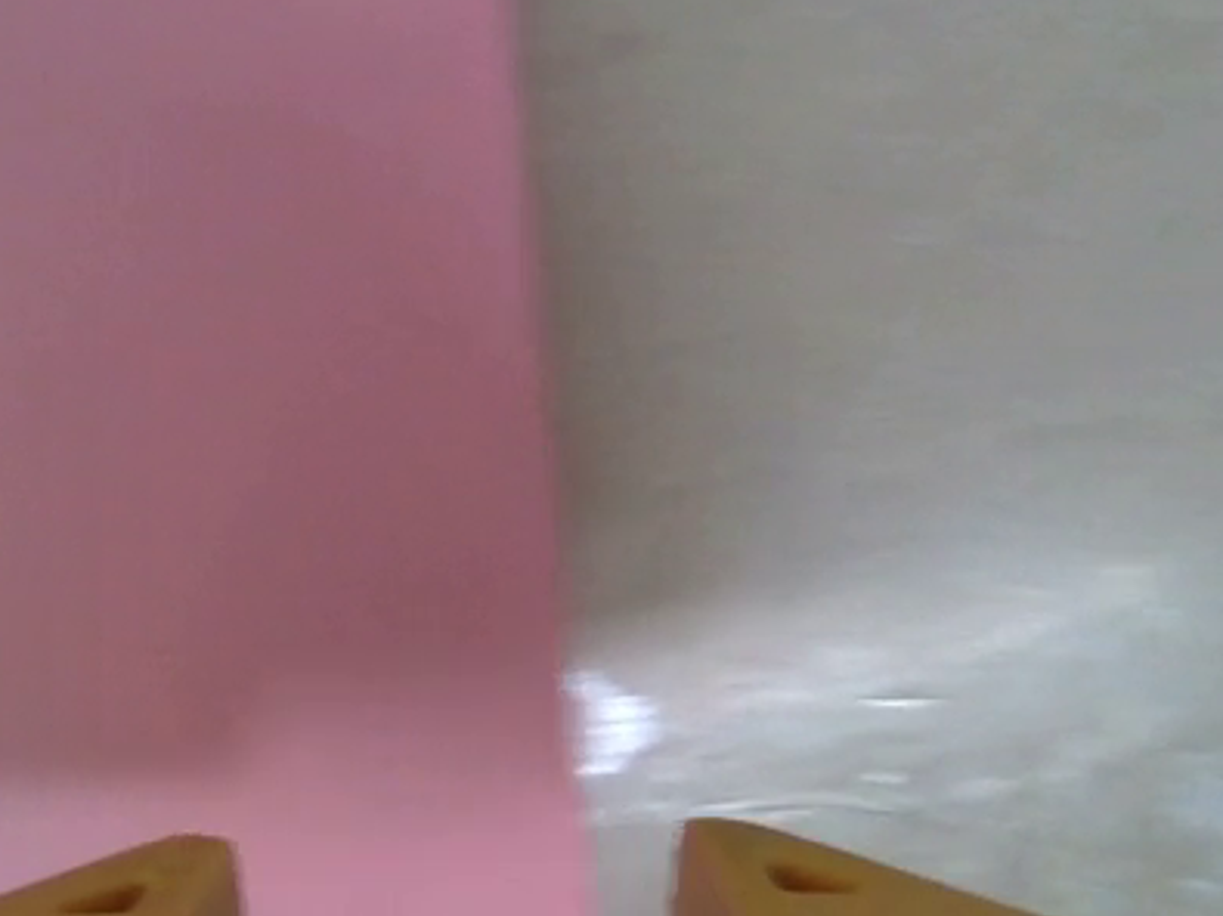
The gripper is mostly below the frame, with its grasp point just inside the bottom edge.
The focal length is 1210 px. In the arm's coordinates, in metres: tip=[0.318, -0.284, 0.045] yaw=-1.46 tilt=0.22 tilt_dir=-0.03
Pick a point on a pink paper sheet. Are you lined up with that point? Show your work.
Pink paper sheet: pixel (4, 453)
Going straight down, the gripper lands at: (438, 721)
Gap right in the image ~ -0.040 m
Gap up in the image ~ 0.028 m
Image right, in the arm's axes = (cos(yaw), sin(yaw)) = (cos(-1.46), sin(-1.46)) = (0.111, -0.994)
Image up, in the arm's axes = (-sin(yaw), cos(yaw)) = (0.994, 0.111)
Move = gap right * image right + gap up * image up = -0.040 * (0.111, -0.994) + 0.028 * (0.994, 0.111) = (0.023, 0.043) m
Target = tip + move = (0.318, -0.284) + (0.023, 0.043) = (0.341, -0.241) m
Distance to move = sqrt(0.023**2 + 0.043**2) = 0.049 m
Lined up (within 0.02 m)? 0.049 >= 0.02, so no
